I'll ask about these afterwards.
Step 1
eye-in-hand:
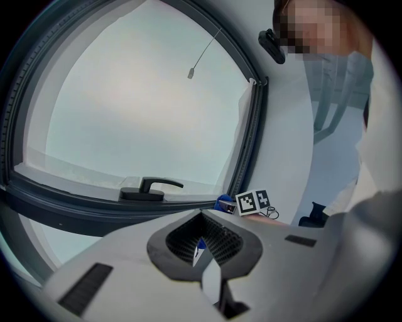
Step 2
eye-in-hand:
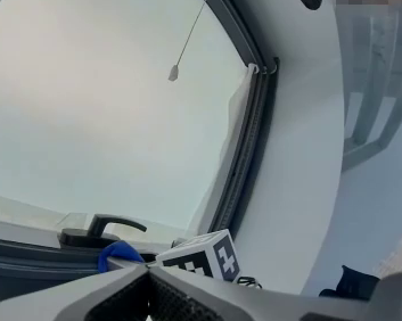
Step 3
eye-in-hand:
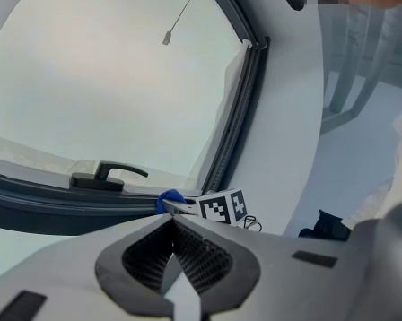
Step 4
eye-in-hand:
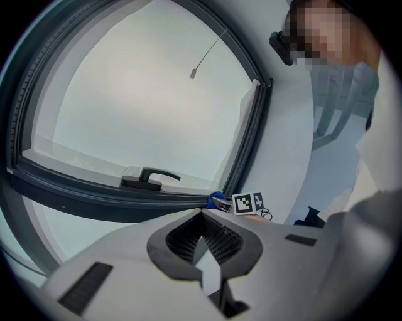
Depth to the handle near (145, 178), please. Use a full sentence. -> The distance from the camera to the handle near (145, 178) is 24.6 cm.
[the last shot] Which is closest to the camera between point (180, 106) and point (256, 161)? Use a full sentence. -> Measured from the camera, the closer of point (180, 106) and point (256, 161) is point (180, 106).
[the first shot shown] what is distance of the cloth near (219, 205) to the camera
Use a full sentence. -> The camera is separated from the cloth near (219, 205) by 37.7 cm.
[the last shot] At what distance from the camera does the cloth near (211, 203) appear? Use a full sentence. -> The cloth near (211, 203) lies at roughly 37.9 cm from the camera.
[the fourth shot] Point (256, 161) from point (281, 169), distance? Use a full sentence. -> The segment joining point (256, 161) and point (281, 169) has a length of 13.2 cm.
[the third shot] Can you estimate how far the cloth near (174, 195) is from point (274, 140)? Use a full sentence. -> The segment joining point (274, 140) and the cloth near (174, 195) has a length of 40.4 cm.
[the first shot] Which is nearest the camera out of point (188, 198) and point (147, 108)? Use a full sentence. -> When point (188, 198) and point (147, 108) are compared by distance to the camera, the closer is point (147, 108).
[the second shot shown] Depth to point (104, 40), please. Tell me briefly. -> Looking through the camera, point (104, 40) is about 24.7 cm away.
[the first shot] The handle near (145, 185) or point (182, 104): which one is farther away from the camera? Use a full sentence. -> Of the pair the handle near (145, 185) and point (182, 104), the one farther out is point (182, 104).
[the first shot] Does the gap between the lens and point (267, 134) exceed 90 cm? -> no
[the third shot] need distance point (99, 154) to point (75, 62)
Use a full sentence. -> The actual distance between point (99, 154) and point (75, 62) is close to 19.9 cm.
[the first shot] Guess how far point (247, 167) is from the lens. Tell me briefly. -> The distance between the lens and point (247, 167) is 44.8 cm.
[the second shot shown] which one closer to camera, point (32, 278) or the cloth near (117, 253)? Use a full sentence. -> Of the two, point (32, 278) and the cloth near (117, 253), the one nearest the camera is point (32, 278).
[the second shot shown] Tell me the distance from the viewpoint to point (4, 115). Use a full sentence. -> Seen from the camera, point (4, 115) lies at a depth of 13.8 cm.
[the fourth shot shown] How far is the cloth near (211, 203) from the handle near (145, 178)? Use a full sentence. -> The distance separating the cloth near (211, 203) and the handle near (145, 178) is roughly 27.7 cm.
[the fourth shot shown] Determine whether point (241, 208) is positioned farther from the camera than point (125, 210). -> yes
